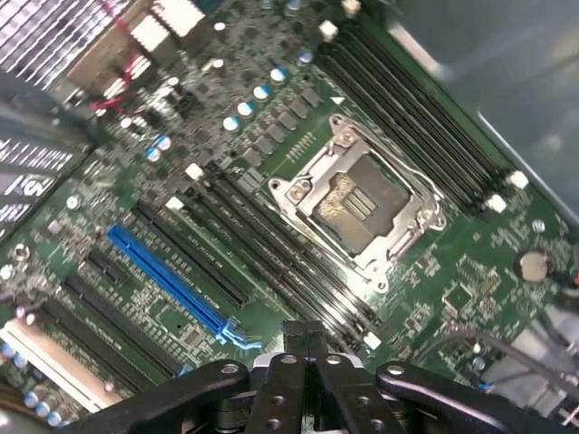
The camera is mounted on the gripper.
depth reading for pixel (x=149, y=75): 213 mm
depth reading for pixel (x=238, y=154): 224 mm
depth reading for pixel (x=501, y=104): 207 mm
